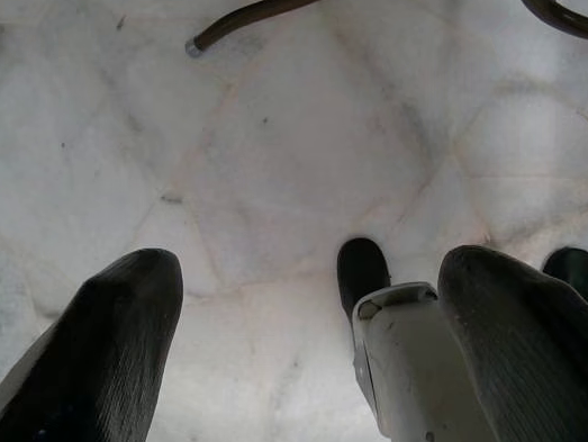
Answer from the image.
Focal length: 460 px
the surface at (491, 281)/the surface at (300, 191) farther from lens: the surface at (300, 191)
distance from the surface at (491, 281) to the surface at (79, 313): 0.070 m
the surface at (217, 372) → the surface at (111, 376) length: 0.651 m
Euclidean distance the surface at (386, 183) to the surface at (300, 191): 0.123 m
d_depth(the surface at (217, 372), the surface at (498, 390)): 0.594 m
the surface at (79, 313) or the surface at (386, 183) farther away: the surface at (386, 183)
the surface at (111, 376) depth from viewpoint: 0.063 m
